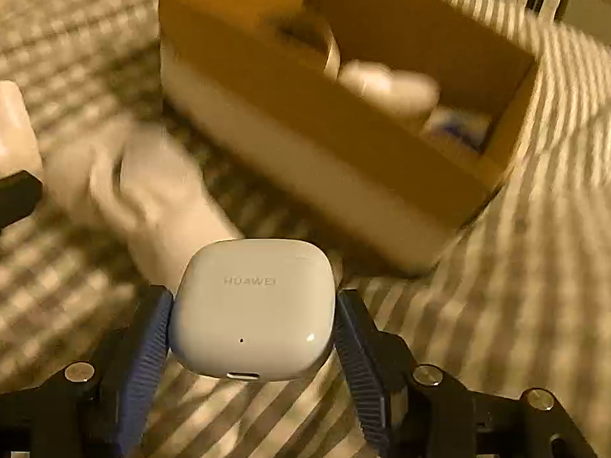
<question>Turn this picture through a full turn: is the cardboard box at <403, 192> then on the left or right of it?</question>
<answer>Right</answer>
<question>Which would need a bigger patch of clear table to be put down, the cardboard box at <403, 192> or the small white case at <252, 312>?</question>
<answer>The cardboard box</answer>
